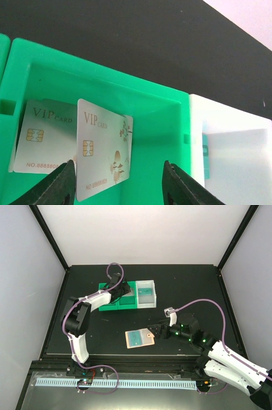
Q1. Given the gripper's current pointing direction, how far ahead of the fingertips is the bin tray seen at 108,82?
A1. 0.036 m

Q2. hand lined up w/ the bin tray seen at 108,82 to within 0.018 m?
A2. No

